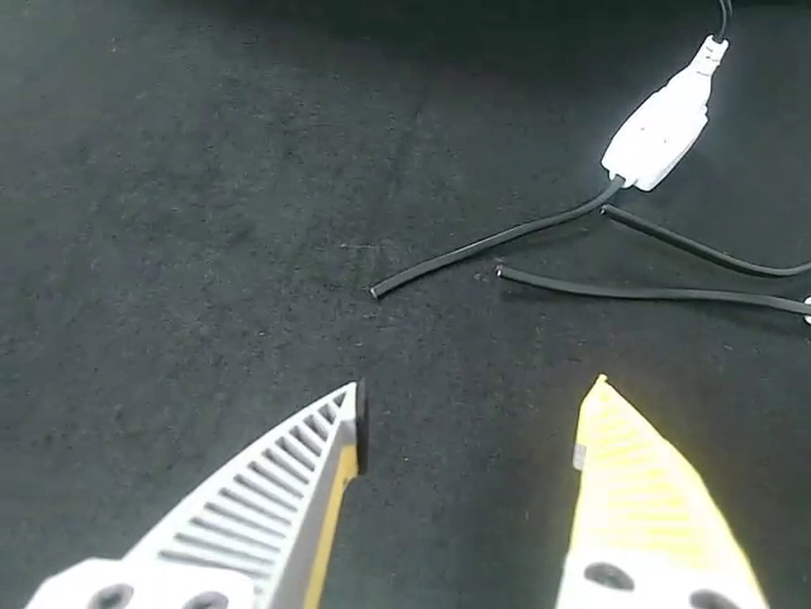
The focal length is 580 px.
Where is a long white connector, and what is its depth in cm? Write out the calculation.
Location: (660, 132)
Edge pixels: (653, 95), (699, 135)
Apparent size = sqrt((699 - 653)^2 + (135 - 95)^2) = 61 px
Actual size: about 2.8 cm
Depth = focal length * actual size / apparent size = 580 * 2.8 / 61 = 26.6 cm
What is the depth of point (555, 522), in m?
0.198
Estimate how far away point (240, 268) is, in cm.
23.9
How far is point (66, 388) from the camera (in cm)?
21.0
